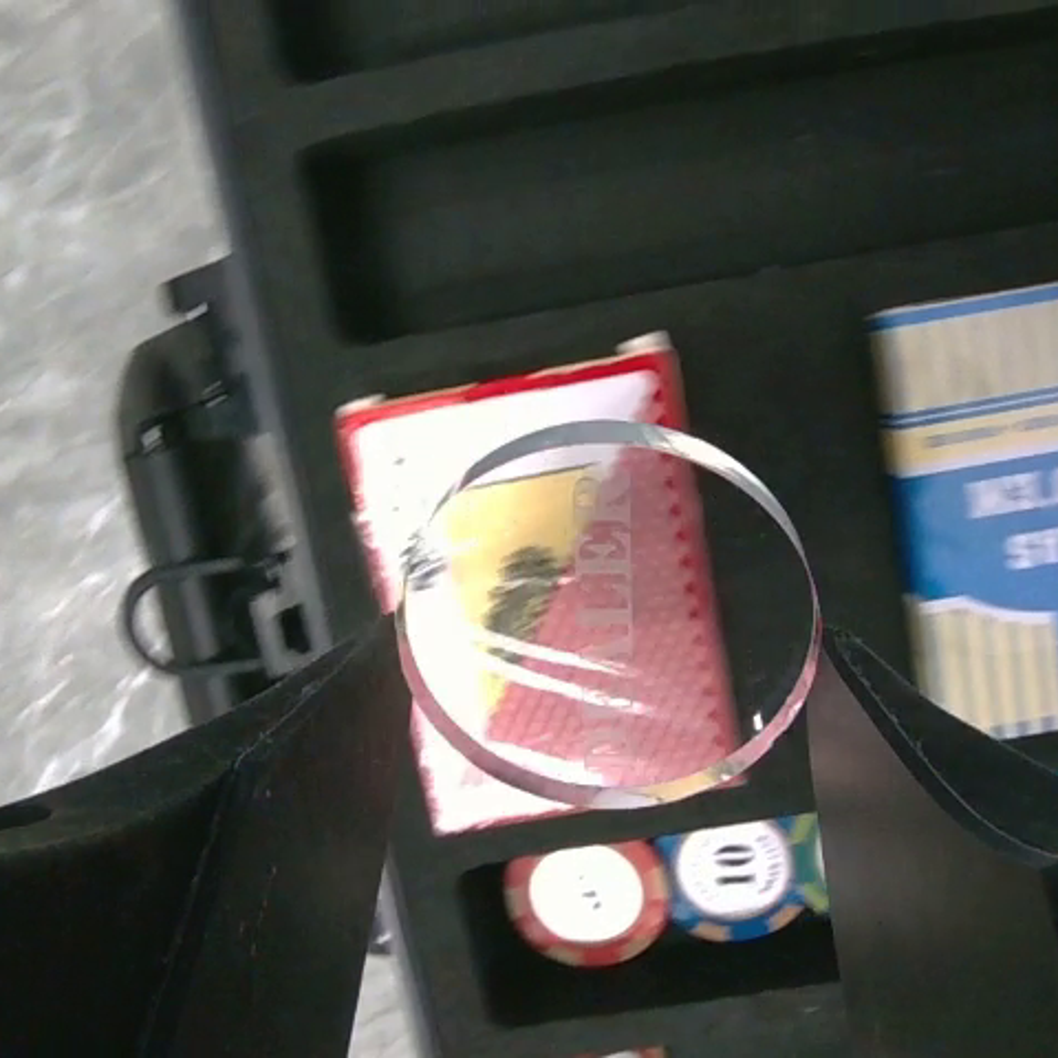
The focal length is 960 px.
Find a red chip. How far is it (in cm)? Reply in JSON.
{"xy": [585, 893], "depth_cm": 23.0}
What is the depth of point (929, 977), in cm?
8.3
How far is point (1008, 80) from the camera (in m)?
0.205
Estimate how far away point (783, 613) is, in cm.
14.7
